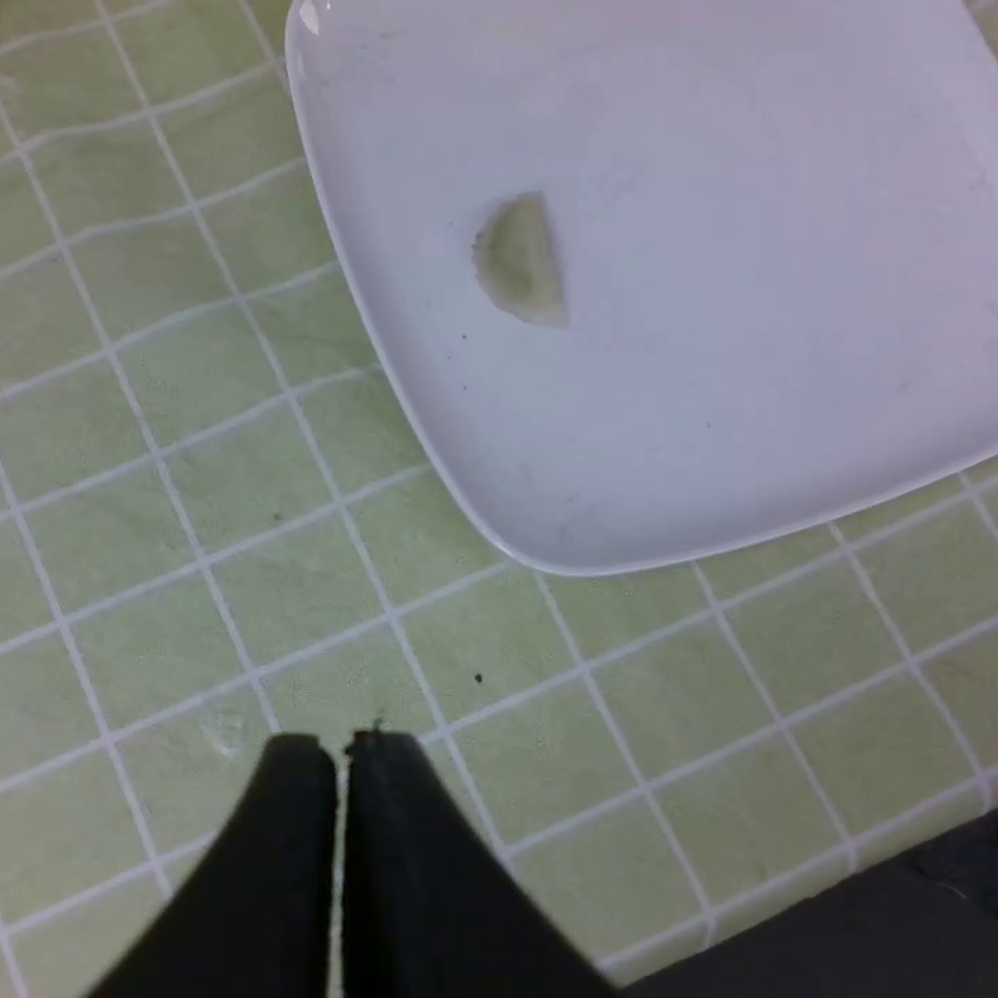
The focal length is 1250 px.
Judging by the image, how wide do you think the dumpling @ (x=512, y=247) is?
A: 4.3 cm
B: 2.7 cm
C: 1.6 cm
B: 2.7 cm
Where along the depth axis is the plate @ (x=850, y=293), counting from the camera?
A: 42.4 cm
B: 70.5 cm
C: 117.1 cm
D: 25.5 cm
A: 42.4 cm
